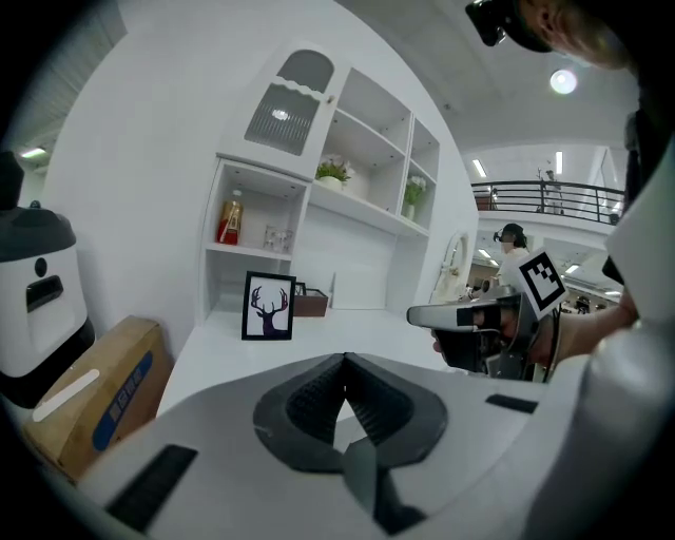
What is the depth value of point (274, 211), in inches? 25.0 inches
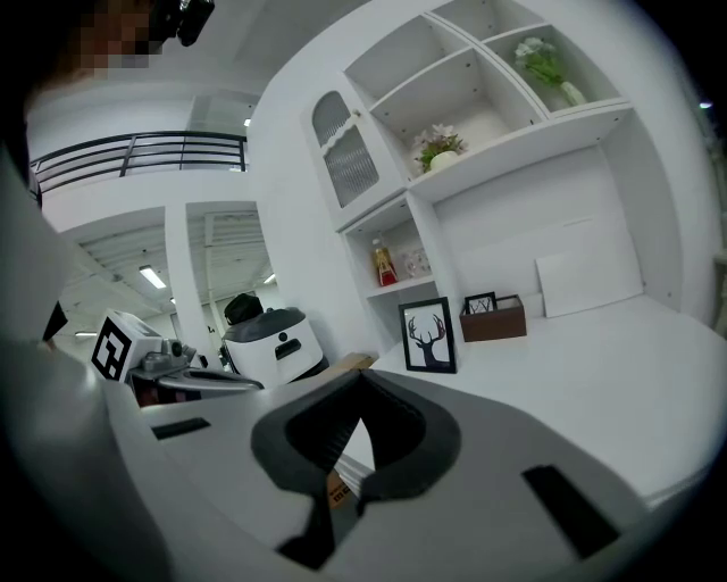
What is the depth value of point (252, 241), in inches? 111.6 inches
